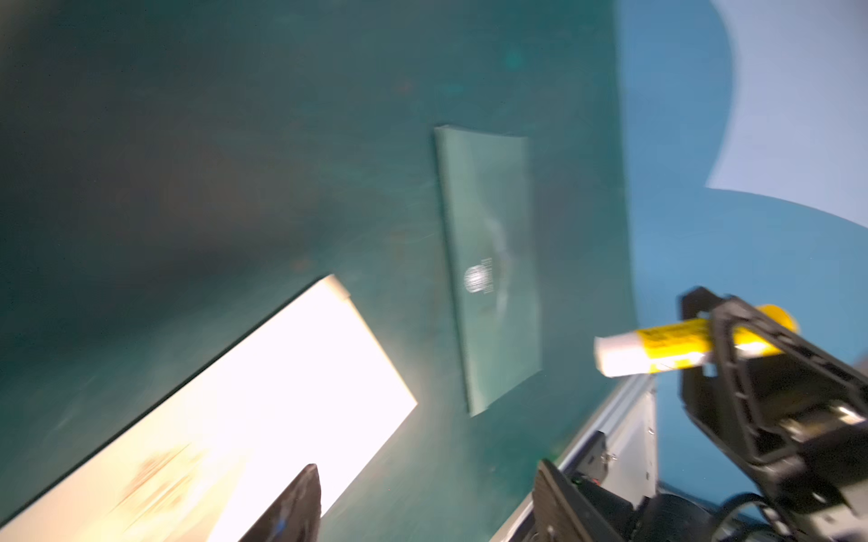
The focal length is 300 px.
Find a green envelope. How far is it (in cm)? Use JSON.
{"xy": [483, 161], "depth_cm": 25.2}
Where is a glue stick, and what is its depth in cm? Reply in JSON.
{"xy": [667, 347], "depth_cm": 18.0}
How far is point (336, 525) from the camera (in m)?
0.196
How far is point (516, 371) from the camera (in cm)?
29.9
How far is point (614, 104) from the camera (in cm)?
39.0
